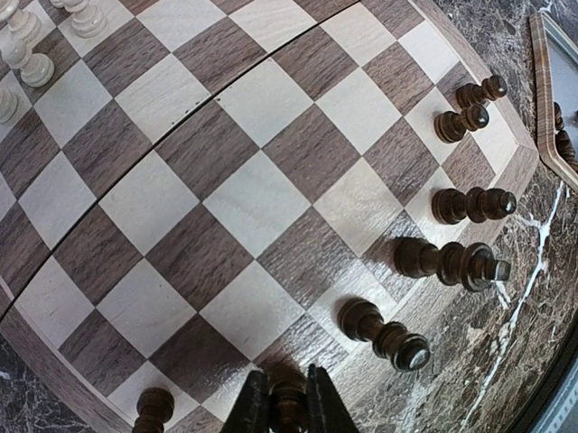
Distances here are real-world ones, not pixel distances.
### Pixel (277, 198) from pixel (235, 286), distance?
3.7 cm.

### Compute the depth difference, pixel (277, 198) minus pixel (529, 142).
-3.0 cm.

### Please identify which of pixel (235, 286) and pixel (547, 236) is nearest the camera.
Pixel (235, 286).

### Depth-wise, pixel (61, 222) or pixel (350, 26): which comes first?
Pixel (61, 222).

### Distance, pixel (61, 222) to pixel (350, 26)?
15.5 cm.

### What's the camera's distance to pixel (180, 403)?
11.1 cm.

